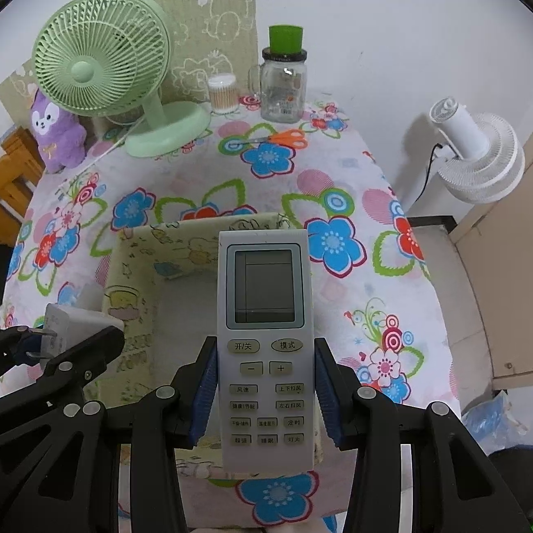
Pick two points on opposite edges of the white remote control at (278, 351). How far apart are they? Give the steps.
True size ≈ 4.2 cm
Edges: (218, 353), (313, 351)
Size in the image = √((313 − 218)² + (353 − 351)²) = 95 px
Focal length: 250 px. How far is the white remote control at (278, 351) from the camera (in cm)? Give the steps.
Depth = focal length × true size ÷ size in the image = 250 × 4.2 ÷ 95 = 11.1 cm
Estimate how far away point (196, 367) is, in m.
0.093
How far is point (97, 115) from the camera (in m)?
0.257
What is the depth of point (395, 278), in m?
0.281
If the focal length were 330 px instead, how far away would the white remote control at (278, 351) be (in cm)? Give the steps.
Depth = focal length × true size ÷ size in the image = 330 × 4.2 ÷ 95 = 14.6 cm
